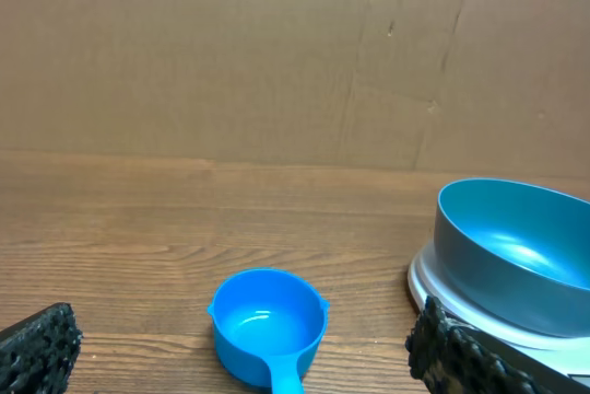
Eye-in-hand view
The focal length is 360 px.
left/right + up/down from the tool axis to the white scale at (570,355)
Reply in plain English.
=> Needs 25.2 centimeters right and 16.2 centimeters down to point at the white scale.
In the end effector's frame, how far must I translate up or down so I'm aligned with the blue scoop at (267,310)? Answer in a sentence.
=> The TCP, moving up or down in the gripper's frame to center on the blue scoop at (267,310), needs to go 15.4 centimeters down.
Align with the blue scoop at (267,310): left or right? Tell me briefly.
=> Right!
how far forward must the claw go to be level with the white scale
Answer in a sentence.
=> The white scale is 12.5 centimeters ahead.
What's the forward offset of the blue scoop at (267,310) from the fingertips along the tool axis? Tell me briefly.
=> Roughly 16.7 centimeters.
